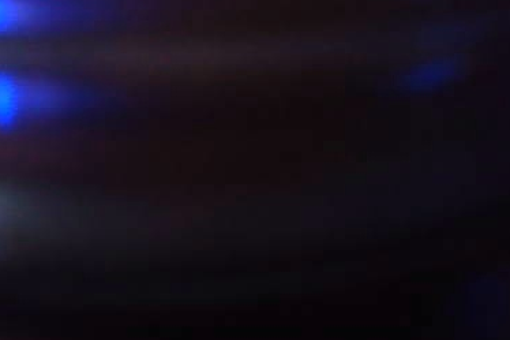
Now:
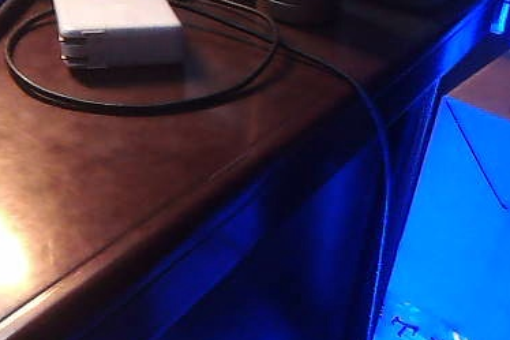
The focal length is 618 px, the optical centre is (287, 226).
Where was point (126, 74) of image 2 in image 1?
out of view
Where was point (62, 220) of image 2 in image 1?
out of view
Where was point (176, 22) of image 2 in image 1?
out of view
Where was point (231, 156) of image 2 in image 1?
out of view
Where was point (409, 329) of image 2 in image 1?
out of view
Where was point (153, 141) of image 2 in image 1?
out of view
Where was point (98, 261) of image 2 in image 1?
out of view
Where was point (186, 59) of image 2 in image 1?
out of view
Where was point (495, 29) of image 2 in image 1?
out of view
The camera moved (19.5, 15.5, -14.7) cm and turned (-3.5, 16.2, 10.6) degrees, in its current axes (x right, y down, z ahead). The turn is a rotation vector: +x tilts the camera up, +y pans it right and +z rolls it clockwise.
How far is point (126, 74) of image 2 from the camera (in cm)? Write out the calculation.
In image 1: out of view, so can't triangulate
Depth by eye ~ 41.3 cm
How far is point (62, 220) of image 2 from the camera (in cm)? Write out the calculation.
In image 1: out of view, so can't triangulate
Depth by eye ~ 29.1 cm
